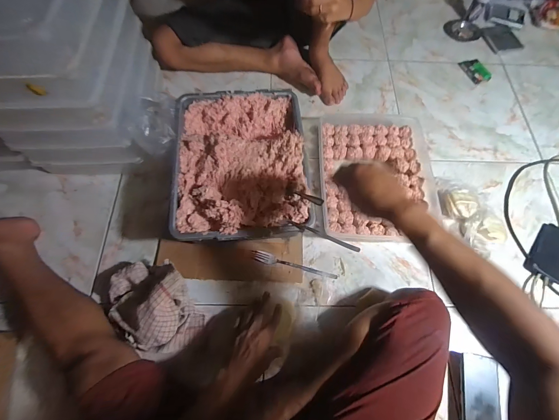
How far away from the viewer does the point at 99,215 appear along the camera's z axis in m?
0.693

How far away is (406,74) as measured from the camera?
0.927 meters

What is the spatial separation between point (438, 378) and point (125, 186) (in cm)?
80.5

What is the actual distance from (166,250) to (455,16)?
4.228ft

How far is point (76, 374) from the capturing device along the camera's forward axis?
1.531ft

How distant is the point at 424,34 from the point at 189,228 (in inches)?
42.16

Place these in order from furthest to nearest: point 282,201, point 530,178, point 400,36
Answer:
point 400,36, point 530,178, point 282,201

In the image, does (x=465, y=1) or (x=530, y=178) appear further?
(x=465, y=1)

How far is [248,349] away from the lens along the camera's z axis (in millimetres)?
503

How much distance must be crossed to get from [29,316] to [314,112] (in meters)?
0.839

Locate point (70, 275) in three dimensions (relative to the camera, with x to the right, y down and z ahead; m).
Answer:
(-0.457, 0.144, 0.614)

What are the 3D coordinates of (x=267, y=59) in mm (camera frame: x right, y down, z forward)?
(-39, -476, 889)

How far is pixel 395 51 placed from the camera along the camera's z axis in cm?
96.4

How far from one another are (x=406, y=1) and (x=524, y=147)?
2.319 feet

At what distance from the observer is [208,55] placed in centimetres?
85.3

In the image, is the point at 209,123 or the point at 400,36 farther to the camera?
the point at 400,36

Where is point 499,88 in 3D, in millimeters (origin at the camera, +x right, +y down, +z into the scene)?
(715, -396, 911)

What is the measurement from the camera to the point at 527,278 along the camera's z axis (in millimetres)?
676

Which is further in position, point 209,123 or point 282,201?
point 209,123

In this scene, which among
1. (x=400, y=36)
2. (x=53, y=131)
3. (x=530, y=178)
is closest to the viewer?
(x=53, y=131)

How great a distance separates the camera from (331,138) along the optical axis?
780mm

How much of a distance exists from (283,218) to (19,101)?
0.608 meters

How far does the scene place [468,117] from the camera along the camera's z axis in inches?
34.15
